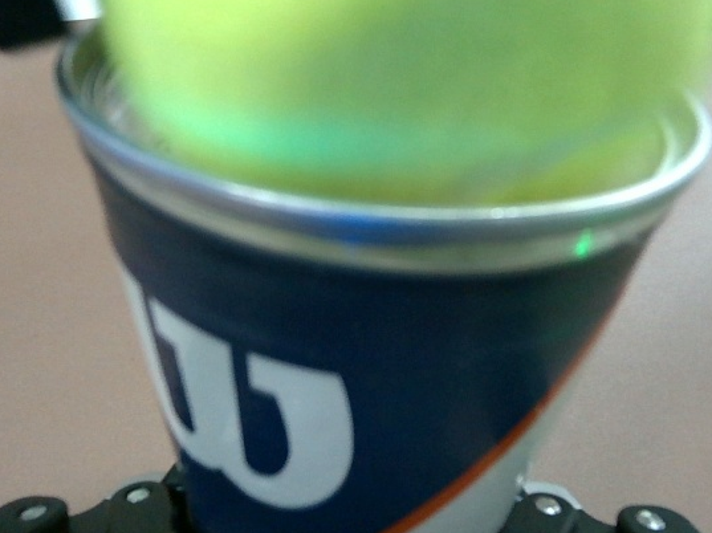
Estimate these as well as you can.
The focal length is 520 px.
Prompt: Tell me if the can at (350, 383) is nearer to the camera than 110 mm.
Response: Yes.

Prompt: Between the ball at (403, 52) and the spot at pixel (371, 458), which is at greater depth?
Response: The ball at (403, 52).

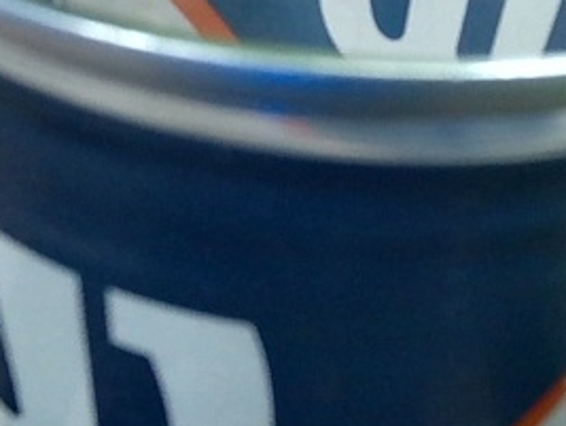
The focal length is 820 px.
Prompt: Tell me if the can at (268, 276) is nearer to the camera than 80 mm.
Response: Yes.

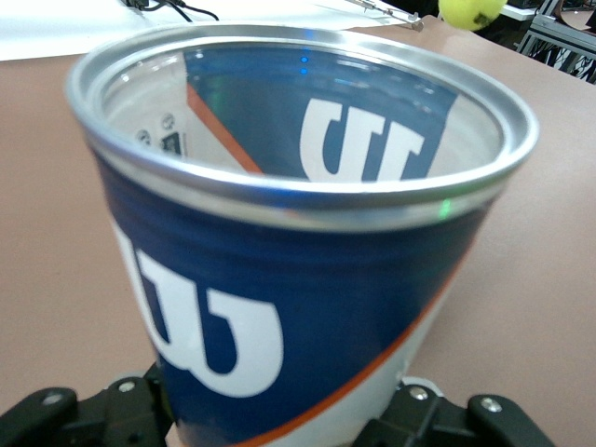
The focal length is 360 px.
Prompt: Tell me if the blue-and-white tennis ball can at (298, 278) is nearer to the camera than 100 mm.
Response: Yes.

